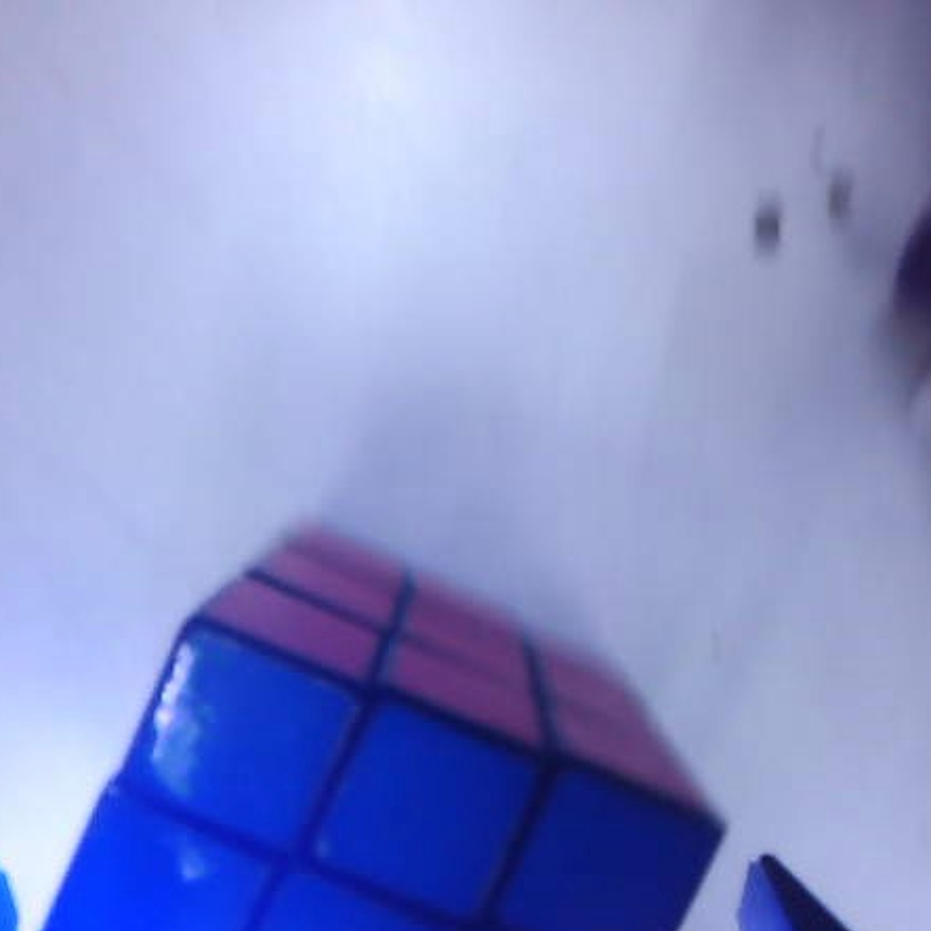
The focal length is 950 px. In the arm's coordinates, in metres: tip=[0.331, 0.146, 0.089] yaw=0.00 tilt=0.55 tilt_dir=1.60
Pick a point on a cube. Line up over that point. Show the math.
Cube: pixel (387, 797)
Where the gripper would land: (378, 873)
Error right in the image ≈ 0.001 m
Error up in the image ≈ 0.008 m
Image right, in the arm's axes = (cos(yaw), sin(yaw)) = (cos(0.00), sin(0.00)) = (1.000, 0.000)
Image up, in the arm's axes = (-sin(yaw), cos(yaw)) = (0.000, 1.000)
Move = error right · image right + error up · image up = 0.001 · (1.000, 0.000) + 0.008 · (0.000, 1.000) = (0.001, 0.008) m
Goal = tip + move = (0.331, 0.146) + (0.001, 0.008) = (0.332, 0.154) m
Length of the move = √(0.001² + 0.008²) = 0.008 m
Already lined up (within 0.02 m)? 0.008 < 0.02, so yes
